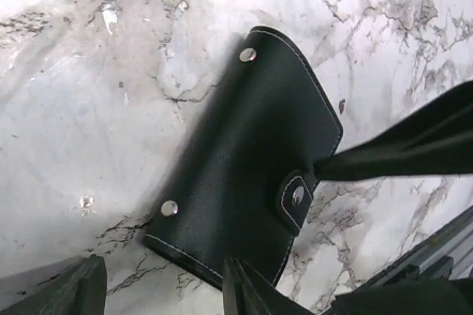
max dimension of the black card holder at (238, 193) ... 105 mm.
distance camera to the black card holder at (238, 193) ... 171 mm.
